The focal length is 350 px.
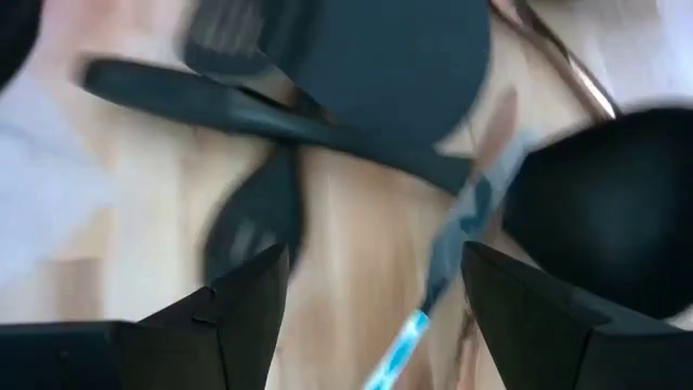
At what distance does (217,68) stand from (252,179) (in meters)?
0.07

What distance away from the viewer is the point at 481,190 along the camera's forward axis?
192 millimetres

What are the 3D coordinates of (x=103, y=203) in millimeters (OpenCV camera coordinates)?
(-148, 3, 209)

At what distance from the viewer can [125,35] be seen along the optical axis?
23.8cm

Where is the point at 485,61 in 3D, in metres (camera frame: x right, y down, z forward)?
(0.078, -0.078, 0.199)

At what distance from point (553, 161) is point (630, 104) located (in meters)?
0.08

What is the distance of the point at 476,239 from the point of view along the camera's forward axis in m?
0.19

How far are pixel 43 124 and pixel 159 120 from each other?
0.08m

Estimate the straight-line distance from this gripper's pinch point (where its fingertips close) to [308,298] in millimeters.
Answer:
94

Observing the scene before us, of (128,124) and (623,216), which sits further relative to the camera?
(128,124)

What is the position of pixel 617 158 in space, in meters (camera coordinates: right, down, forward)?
(0.129, -0.019, 0.166)

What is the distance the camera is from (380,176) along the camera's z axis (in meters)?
0.20

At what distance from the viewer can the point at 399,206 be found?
0.655 ft

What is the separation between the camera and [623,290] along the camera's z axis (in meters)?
0.15

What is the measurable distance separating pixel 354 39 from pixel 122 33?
0.549 ft

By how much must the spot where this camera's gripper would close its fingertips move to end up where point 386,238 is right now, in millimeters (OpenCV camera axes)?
(11, 3, 86)

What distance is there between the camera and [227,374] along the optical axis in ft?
0.20

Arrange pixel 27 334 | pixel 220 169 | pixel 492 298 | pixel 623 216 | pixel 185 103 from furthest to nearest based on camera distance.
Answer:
pixel 220 169 > pixel 185 103 > pixel 623 216 > pixel 492 298 > pixel 27 334

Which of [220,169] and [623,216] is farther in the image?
[220,169]

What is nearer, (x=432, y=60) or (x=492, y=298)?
(x=492, y=298)

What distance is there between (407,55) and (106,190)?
19.6 centimetres

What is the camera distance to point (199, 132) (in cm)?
21.7

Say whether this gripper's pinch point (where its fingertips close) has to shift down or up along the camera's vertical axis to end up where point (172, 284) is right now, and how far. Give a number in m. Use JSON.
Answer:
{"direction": "down", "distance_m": 0.029}

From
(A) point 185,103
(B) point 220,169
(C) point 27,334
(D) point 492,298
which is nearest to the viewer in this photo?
(C) point 27,334

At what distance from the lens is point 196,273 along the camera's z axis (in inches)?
7.73

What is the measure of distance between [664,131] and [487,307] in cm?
14.4

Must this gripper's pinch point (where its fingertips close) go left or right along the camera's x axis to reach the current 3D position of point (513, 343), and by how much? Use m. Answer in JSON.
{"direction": "right", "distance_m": 0.028}
